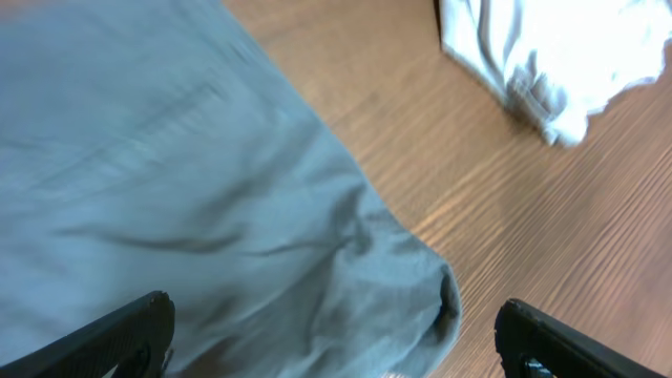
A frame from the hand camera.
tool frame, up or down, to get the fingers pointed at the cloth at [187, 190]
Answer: down
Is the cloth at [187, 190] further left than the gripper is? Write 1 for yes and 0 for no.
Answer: 1
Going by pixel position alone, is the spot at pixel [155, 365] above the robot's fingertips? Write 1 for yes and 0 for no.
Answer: 0
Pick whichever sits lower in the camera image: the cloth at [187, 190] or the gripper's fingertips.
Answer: the gripper's fingertips
